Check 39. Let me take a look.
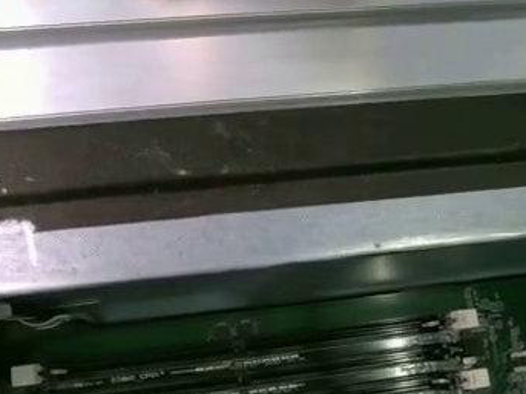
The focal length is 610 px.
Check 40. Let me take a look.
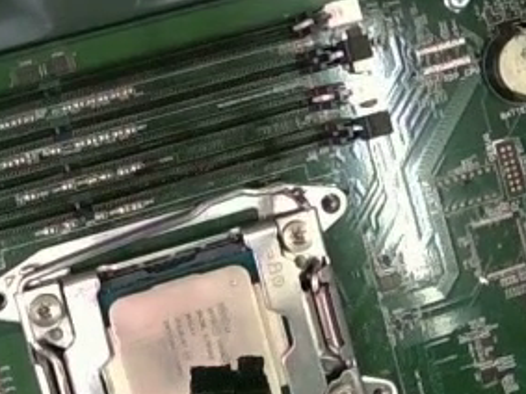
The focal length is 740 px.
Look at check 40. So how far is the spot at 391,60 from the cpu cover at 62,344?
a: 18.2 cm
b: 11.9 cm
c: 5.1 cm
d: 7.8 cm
b

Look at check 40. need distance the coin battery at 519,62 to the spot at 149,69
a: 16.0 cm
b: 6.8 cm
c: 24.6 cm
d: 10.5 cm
d

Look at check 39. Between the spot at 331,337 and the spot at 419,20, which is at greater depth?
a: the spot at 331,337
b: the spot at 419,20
b

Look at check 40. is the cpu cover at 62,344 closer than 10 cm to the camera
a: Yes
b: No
b

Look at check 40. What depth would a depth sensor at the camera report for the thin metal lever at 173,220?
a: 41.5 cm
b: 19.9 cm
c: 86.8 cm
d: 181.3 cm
b

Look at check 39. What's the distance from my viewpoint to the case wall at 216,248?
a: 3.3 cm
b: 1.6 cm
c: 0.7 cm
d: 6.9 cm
d

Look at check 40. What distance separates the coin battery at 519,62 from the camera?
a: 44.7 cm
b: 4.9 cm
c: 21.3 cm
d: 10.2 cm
c

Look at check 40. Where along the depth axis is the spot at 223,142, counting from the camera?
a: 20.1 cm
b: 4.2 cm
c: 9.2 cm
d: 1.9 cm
a

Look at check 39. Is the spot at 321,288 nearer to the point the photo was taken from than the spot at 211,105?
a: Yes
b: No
a

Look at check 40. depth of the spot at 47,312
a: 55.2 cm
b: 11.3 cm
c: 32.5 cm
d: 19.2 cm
d

